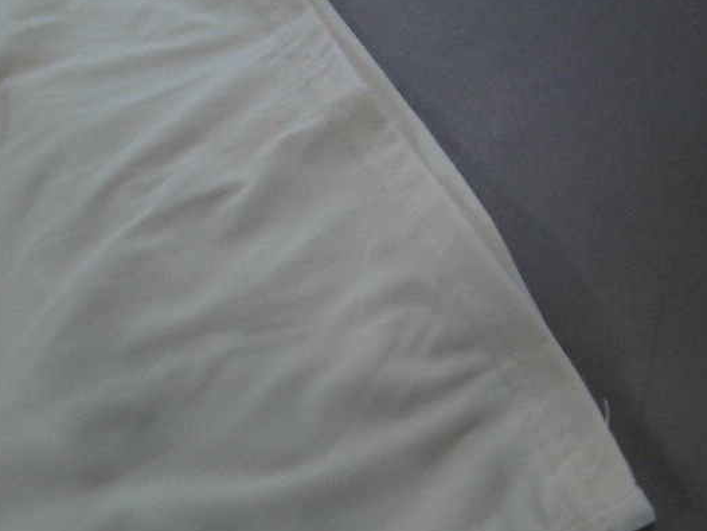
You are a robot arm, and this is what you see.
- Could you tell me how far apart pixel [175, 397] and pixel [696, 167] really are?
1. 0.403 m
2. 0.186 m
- 2. 0.186 m
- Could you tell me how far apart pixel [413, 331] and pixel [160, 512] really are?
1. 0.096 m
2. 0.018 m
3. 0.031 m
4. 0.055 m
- 1. 0.096 m
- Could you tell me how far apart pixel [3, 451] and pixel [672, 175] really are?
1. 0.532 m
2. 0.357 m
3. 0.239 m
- 3. 0.239 m
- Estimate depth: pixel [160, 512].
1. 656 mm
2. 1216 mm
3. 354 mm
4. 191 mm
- 4. 191 mm
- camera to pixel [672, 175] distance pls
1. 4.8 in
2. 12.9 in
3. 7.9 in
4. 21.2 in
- 3. 7.9 in
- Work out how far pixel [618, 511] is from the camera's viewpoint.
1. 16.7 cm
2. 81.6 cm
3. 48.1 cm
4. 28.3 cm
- 1. 16.7 cm
